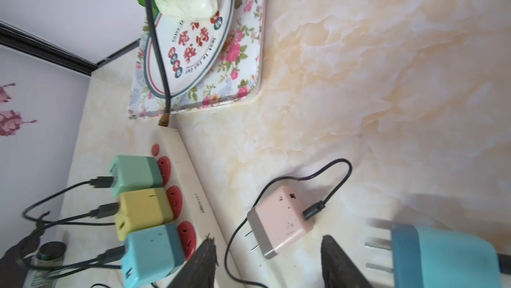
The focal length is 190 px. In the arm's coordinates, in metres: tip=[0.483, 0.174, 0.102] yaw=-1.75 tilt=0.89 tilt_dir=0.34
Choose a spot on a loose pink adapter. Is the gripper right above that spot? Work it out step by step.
Loose pink adapter: at (279, 220)
Where the gripper would land: (322, 227)
Error right in the picture ≈ -0.028 m
Error up in the picture ≈ 0.006 m
Picture right, in the arm's axes = (cos(yaw), sin(yaw)) = (cos(-1.75), sin(-1.75)) = (-0.178, -0.984)
Picture up, in the arm's axes = (-sin(yaw), cos(yaw)) = (0.984, -0.178)
Move = error right × picture right + error up × picture up = -0.028 × (-0.178, -0.984) + 0.006 × (0.984, -0.178) = (0.011, 0.026) m
New position = tip + move = (0.483, 0.174) + (0.011, 0.026) = (0.494, 0.200) m
Length of the move = √(0.011² + 0.026²) = 0.028 m
Lined up (within 0.02 m)? 0.028 ≥ 0.02, so no
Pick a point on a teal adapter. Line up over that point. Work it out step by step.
Teal adapter: at (446, 271)
Where the gripper would land: (322, 227)
Error right in the picture ≈ 0.075 m
Error up in the picture ≈ -0.013 m
Picture right, in the arm's axes = (cos(yaw), sin(yaw)) = (cos(-1.75), sin(-1.75)) = (-0.178, -0.984)
Picture up, in the arm's axes = (-sin(yaw), cos(yaw)) = (0.984, -0.178)
Move = error right × picture right + error up × picture up = 0.075 × (-0.178, -0.984) + (-0.013) × (0.984, -0.178) = (-0.026, -0.071) m
New position = tip + move = (0.483, 0.174) + (-0.026, -0.071) = (0.457, 0.103) m
Length of the move = √((-0.026)² + (-0.071)²) = 0.076 m
Lined up before the move (within 0.02 m)? 0.076 ≥ 0.02, so no
